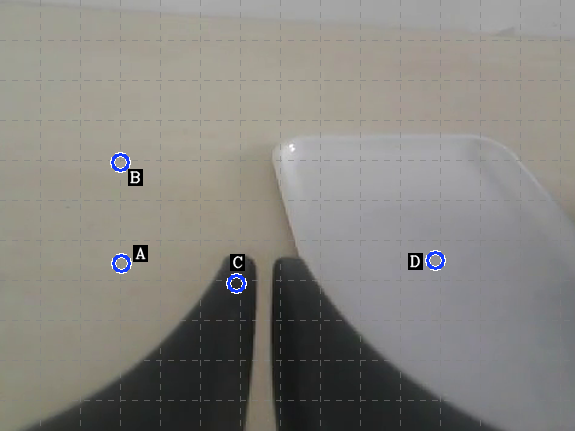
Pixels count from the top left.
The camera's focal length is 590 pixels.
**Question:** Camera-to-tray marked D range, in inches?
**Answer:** ~14.5 inches.

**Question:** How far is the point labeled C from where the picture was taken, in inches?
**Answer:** ~4.1 inches.

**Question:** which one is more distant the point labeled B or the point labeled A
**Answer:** The point labeled B.

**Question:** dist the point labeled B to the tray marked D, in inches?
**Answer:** ~8.7 inches.

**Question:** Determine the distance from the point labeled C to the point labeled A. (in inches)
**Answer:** ~9.8 inches.

